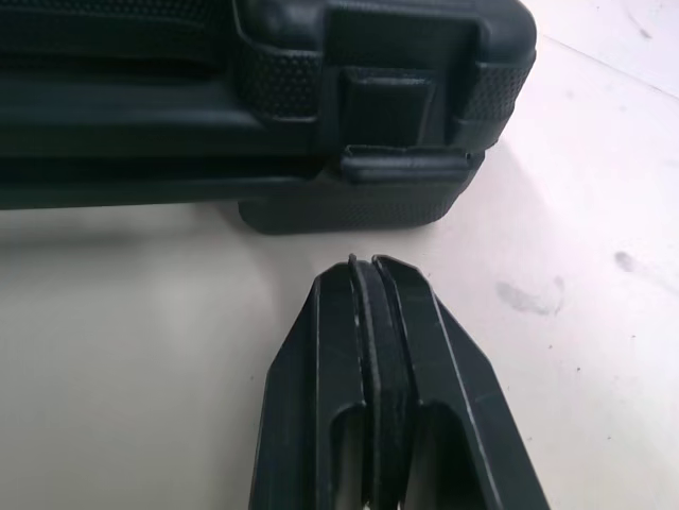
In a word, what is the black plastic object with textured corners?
Case

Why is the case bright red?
It's not red; it's black.

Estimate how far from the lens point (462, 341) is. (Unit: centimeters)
6.6 centimeters

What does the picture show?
A dark gripper points toward the corner of a black plastic case lying on a pale, slightly smudged surface.

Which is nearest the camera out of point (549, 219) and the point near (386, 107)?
the point near (386, 107)

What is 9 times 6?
9 times 6 is 54.

